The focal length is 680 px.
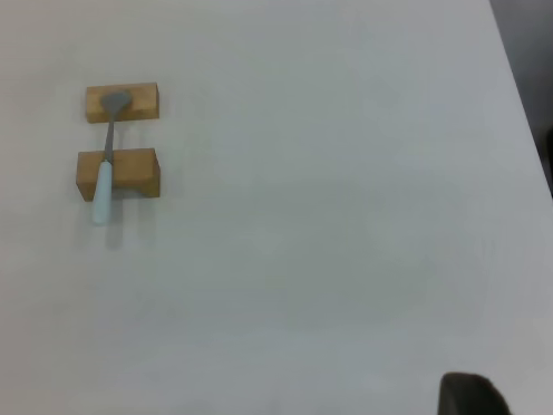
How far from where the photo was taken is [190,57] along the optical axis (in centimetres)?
64.2

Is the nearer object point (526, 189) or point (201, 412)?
point (201, 412)

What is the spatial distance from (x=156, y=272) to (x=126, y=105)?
164 mm

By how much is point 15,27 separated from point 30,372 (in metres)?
0.351

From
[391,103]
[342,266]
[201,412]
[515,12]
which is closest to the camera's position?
[201,412]

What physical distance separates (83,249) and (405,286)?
0.828 feet

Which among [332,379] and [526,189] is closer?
[332,379]

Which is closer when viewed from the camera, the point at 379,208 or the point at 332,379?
the point at 332,379

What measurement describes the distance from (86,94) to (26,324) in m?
0.218

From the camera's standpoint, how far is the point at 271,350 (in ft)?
1.601

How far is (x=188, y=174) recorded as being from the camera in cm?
57.1

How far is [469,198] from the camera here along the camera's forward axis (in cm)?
56.0

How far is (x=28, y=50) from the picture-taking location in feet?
2.112

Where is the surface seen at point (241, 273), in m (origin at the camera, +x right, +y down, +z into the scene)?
(-0.027, 0.051, 0.521)

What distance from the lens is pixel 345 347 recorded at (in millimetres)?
490

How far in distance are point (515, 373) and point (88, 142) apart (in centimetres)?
38.9

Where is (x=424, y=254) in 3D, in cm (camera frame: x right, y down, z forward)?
(11.5, 3.7, 53.1)

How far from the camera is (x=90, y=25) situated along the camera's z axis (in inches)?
26.07

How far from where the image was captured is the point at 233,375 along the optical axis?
1.568 feet

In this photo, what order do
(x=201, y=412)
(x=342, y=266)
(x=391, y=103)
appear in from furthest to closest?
1. (x=391, y=103)
2. (x=342, y=266)
3. (x=201, y=412)

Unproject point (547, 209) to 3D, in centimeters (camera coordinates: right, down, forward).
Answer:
(21.8, 0.2, 55.5)

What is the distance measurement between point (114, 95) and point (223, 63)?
10.6 centimetres

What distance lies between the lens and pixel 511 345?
493 millimetres
